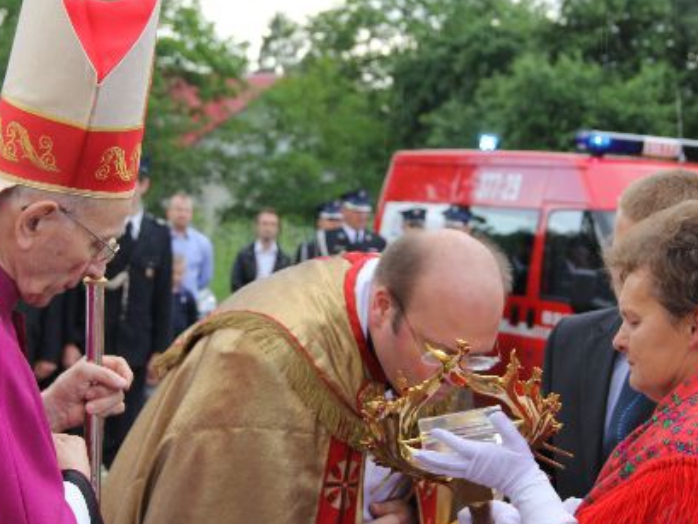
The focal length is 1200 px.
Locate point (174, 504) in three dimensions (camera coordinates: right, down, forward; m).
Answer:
(-0.42, 0.58, 2.86)

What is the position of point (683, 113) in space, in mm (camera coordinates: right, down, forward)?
(6058, -2687, 21798)

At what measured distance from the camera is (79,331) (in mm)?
7151

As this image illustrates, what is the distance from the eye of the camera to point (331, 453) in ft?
9.71

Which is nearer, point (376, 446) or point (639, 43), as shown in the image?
point (376, 446)

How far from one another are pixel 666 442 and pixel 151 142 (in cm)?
2945

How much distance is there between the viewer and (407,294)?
2.95 metres

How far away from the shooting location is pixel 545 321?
28.8 ft

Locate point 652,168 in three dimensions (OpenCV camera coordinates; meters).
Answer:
(2.20, -0.68, 8.69)

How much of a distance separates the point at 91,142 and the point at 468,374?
3.26 ft

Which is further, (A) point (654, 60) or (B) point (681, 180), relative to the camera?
(A) point (654, 60)

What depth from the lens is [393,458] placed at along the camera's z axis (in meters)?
2.71

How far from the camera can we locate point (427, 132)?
3005 centimetres

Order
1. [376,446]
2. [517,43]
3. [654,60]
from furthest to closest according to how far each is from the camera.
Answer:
[517,43] → [654,60] → [376,446]

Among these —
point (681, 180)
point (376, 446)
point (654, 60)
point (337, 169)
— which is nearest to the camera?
point (376, 446)

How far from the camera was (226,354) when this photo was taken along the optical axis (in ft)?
9.73

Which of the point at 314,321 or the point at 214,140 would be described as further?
the point at 214,140

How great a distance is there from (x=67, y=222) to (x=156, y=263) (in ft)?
17.9

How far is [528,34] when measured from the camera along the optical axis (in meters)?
26.0

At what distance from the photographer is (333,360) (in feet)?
9.85

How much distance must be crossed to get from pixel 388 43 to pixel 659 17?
13.5m

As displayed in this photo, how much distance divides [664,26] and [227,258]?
388 inches

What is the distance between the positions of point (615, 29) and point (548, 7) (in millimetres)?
3188
